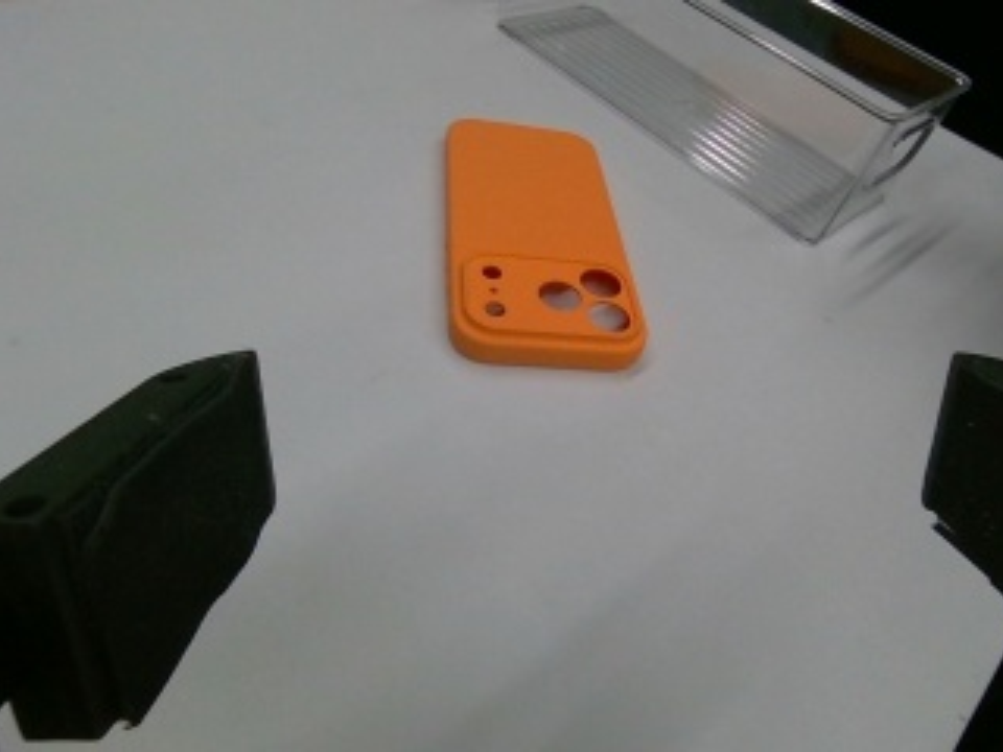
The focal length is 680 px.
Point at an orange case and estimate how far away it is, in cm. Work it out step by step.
Pixel: (543, 296)
Edges: (448, 246), (617, 243)
Apparent span = √((617 − 448)² + (246 − 243)²) = 169 px
Physical span ≈ 7.3 cm
Depth = focal length × physical span ÷ apparent span = 680 × 7.3 ÷ 169 = 29.4 cm
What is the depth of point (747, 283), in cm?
31.6
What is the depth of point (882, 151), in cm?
31.3
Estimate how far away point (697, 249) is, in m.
0.325
